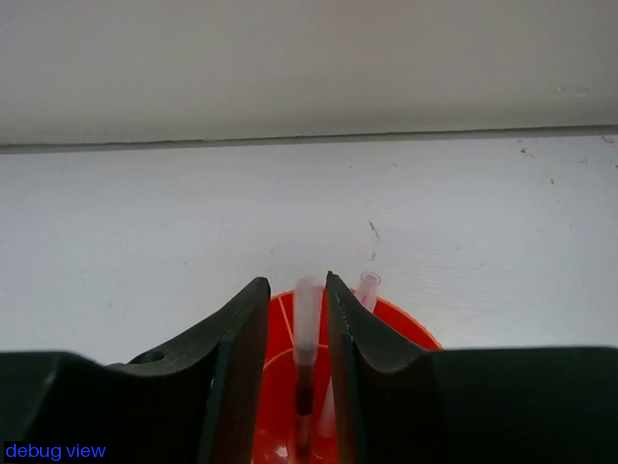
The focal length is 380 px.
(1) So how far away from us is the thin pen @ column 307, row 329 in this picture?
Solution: 0.22 m
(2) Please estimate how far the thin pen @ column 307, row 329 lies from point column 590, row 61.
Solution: 0.37 m
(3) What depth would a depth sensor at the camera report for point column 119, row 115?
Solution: 0.48 m
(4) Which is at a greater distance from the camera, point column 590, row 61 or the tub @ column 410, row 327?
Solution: point column 590, row 61
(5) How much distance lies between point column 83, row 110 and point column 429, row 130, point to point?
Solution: 0.43 m
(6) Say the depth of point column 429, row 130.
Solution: 0.44 m
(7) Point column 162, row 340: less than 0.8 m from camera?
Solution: yes
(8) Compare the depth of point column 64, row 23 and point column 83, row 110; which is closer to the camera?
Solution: point column 64, row 23
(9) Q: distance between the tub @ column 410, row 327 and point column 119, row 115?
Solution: 0.45 m
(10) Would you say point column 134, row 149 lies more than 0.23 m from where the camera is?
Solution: yes
